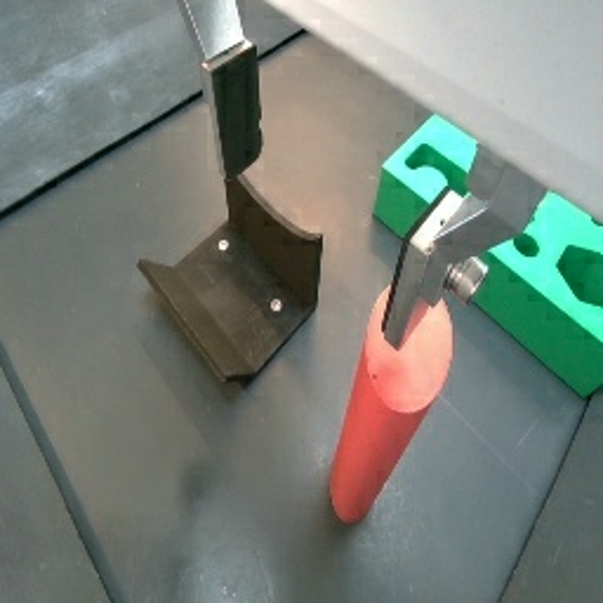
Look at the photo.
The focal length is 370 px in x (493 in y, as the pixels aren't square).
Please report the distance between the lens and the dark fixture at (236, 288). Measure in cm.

34.4cm

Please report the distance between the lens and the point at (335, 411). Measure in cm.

30.1cm

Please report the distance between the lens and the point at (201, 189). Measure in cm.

41.2cm

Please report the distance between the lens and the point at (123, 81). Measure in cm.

44.2cm

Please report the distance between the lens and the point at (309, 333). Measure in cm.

33.3cm

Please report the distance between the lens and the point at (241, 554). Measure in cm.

25.4cm

